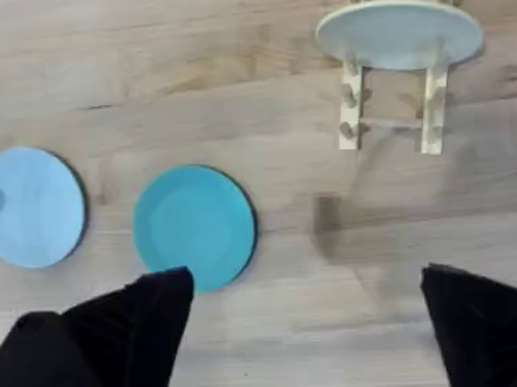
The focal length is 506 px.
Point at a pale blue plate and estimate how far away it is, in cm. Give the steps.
Location: (31, 206)
Opposite edges: (30, 148), (30, 267)
Size in the image = 267 − 148 = 119 px
Actual size ≈ 11.5 cm
Distance from the camera = focal length × actual size / size in the image = 506 × 11.5 / 119 = 48.9 cm
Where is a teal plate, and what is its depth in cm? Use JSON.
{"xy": [195, 225], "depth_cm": 45.9}
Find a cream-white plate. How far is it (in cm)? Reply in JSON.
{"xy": [394, 29], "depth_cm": 33.8}
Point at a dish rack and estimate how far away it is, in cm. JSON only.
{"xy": [386, 105], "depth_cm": 42.3}
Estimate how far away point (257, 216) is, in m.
0.454
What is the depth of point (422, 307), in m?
0.438
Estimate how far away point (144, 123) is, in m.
0.461
